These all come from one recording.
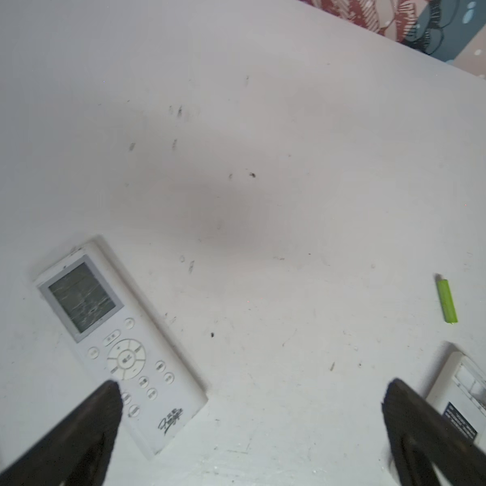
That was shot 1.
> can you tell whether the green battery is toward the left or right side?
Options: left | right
right
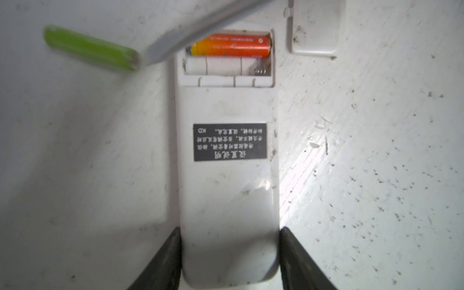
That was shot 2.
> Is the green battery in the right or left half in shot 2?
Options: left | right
left
